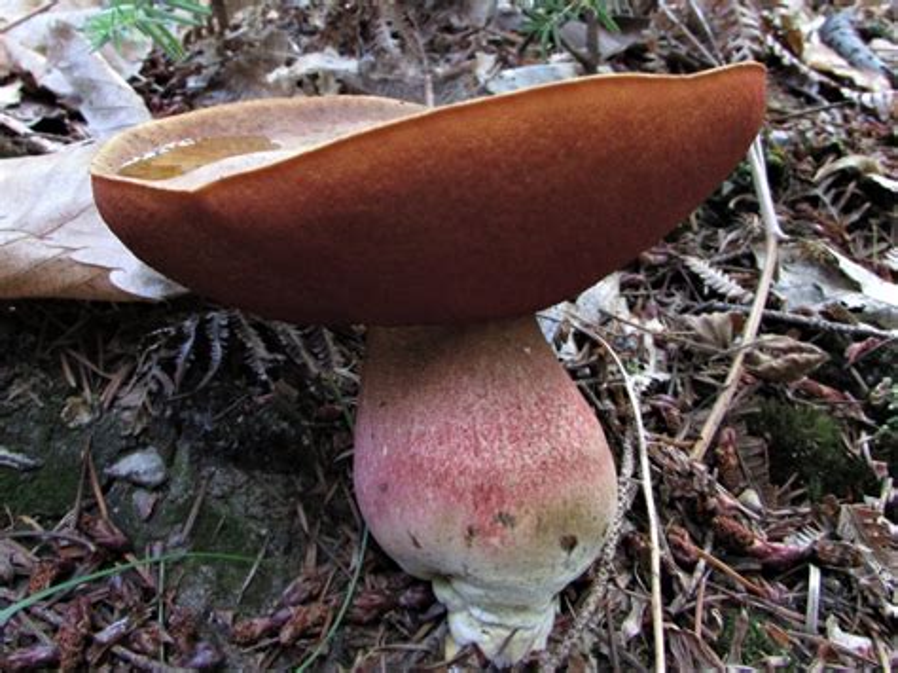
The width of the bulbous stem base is 51 mm.
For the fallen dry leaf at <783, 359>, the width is 12 mm.
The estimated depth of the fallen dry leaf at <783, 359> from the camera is 313 mm.
